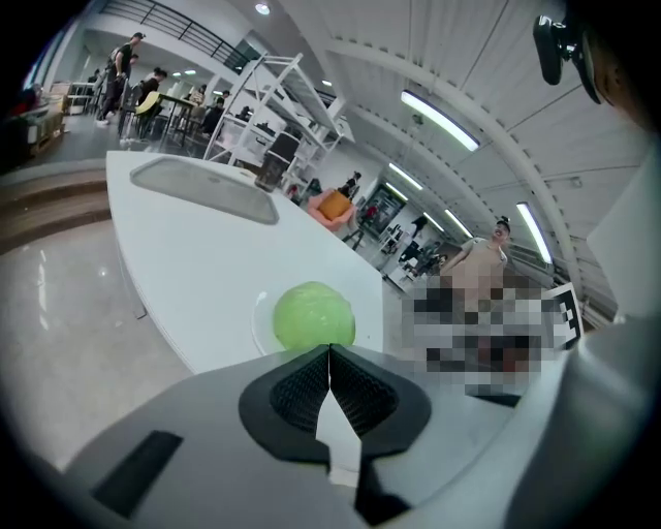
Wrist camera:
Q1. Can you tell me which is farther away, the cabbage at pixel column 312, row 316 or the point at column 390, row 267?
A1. the point at column 390, row 267

